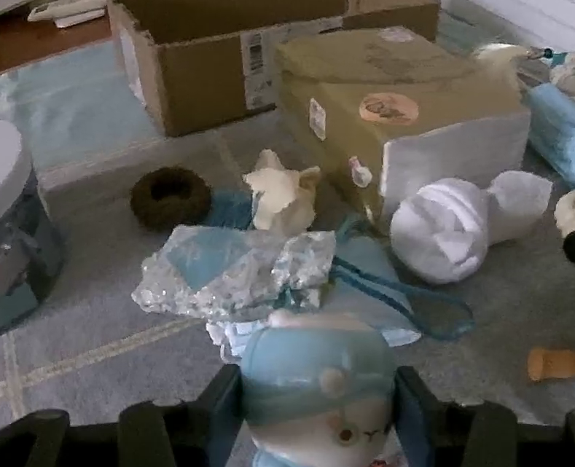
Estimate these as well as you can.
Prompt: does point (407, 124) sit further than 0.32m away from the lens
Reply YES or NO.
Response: NO

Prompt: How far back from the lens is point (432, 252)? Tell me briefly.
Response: Roughly 0.232m.

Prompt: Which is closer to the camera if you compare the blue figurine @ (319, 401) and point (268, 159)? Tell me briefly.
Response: The blue figurine @ (319, 401).

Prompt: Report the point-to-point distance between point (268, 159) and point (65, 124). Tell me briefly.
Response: Around 0.172m.

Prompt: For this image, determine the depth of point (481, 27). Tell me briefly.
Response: Roughly 0.523m from the viewpoint.

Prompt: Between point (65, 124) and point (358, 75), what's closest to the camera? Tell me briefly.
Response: Point (358, 75), by the look of it.

